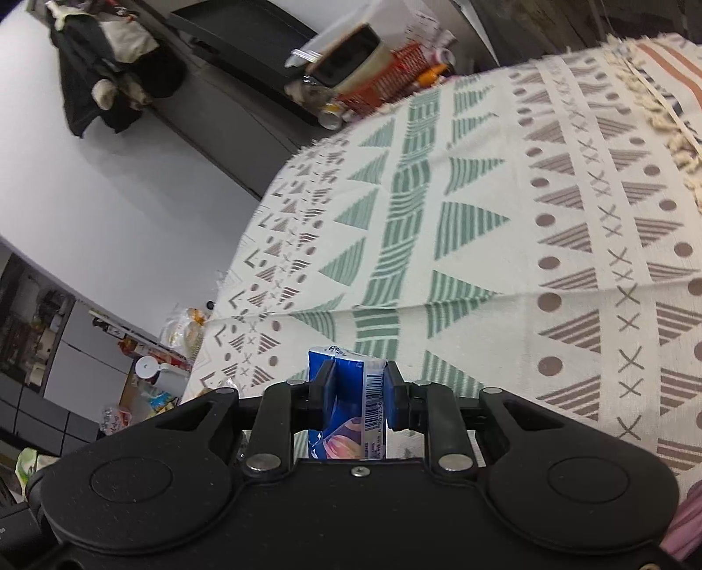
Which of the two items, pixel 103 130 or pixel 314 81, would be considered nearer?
pixel 314 81

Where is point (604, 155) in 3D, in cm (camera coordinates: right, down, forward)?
(23.7, -12.9, 23.2)

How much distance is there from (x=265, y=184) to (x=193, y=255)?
526 millimetres

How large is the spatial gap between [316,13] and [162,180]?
40.36 inches

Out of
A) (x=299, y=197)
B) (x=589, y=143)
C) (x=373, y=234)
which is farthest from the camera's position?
(x=299, y=197)

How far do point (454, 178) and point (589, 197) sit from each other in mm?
152

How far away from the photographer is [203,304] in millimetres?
1410

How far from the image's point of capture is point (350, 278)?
384mm

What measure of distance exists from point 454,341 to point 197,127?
157.5 centimetres

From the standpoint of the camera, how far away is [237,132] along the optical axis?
129.4 cm

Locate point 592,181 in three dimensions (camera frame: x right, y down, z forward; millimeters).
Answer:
(212, -98, 233)

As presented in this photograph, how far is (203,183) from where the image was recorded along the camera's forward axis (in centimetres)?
145.6

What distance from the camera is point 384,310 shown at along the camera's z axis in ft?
1.00

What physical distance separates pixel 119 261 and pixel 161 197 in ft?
1.19

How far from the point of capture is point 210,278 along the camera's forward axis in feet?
4.78

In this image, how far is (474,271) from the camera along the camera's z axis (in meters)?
0.27

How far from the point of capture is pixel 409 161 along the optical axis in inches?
16.34

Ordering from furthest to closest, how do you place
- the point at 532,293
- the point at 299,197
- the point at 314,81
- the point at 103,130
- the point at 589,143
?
1. the point at 103,130
2. the point at 314,81
3. the point at 299,197
4. the point at 589,143
5. the point at 532,293

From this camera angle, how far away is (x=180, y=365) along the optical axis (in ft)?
4.56

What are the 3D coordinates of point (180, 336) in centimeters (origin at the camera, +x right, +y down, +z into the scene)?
(-72.0, 19.0, 115.7)

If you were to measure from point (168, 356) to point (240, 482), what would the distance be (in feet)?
5.46

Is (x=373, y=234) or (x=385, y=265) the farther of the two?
(x=373, y=234)

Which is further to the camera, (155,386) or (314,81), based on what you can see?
(155,386)
